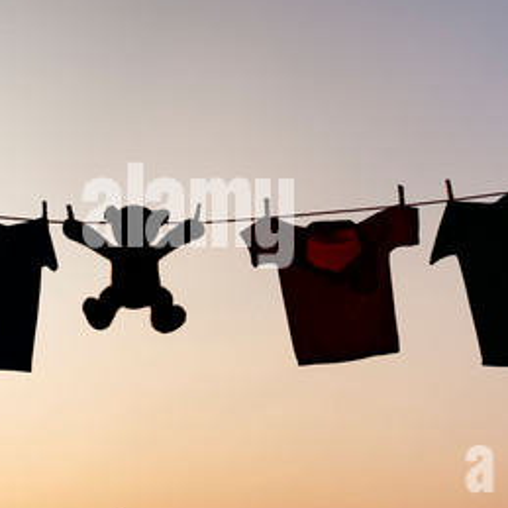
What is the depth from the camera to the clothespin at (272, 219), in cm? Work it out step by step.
Edge pixels: (267, 198), (275, 233)
Physical size across the view ≈ 23.8 cm
Size in the image = √((275 − 267)² + (233 − 198)²) = 36 px
Focal length ≈ 780 px
Distance = focal length × physical size / size in the image = 780 × 23.8 / 36 = 515.7 cm
